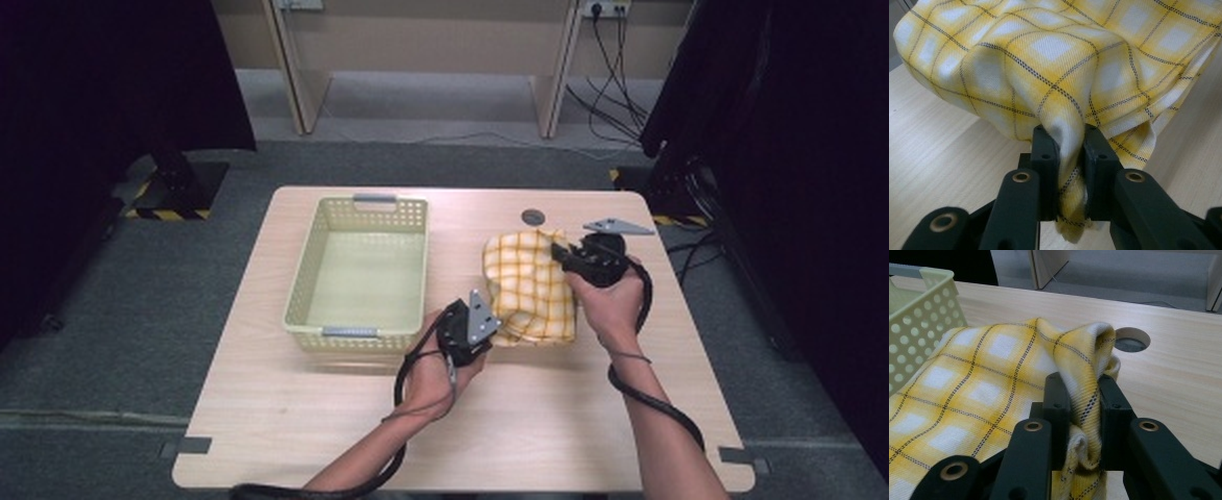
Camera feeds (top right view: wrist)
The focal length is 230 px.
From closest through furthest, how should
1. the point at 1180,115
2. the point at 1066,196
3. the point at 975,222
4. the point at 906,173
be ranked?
the point at 975,222, the point at 1066,196, the point at 1180,115, the point at 906,173

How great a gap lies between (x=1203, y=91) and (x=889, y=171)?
0.964ft

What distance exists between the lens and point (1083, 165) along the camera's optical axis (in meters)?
0.09

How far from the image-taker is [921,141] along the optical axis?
0.745ft

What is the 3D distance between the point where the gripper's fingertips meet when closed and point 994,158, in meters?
0.10

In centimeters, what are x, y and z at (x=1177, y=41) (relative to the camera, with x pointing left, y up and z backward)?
(-6.6, 4.5, -12.5)

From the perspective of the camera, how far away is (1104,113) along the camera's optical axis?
0.356ft

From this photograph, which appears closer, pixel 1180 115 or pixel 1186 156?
pixel 1186 156

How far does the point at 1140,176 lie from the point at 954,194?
0.517ft

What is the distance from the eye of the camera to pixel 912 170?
0.20 meters

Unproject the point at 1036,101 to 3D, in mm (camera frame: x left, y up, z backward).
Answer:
(8, 9, -87)

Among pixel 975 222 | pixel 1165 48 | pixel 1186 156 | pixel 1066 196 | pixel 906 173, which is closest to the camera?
pixel 975 222

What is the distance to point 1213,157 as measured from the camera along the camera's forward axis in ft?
0.51

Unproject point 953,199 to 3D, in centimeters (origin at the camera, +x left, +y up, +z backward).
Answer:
(8.1, -5.9, -17.5)

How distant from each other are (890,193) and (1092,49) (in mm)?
211

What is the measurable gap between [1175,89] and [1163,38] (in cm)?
3.5

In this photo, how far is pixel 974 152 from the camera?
20.2cm

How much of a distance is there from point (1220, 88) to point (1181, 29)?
0.10 meters

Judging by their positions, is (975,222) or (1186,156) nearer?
(975,222)

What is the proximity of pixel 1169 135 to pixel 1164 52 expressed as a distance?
0.07 metres

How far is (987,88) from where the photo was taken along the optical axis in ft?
0.35

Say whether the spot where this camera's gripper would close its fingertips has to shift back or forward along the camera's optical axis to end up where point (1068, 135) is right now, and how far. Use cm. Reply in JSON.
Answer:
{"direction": "back", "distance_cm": 3.0}

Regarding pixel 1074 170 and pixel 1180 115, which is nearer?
pixel 1074 170

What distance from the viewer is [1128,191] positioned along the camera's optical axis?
2.49 inches

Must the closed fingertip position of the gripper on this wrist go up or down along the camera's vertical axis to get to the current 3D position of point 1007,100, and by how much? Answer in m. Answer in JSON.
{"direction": "up", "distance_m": 0.019}

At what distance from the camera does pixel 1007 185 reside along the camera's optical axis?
65 millimetres

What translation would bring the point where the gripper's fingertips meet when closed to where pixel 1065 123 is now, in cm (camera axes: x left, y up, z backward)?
(0.1, 0.8, 3.0)
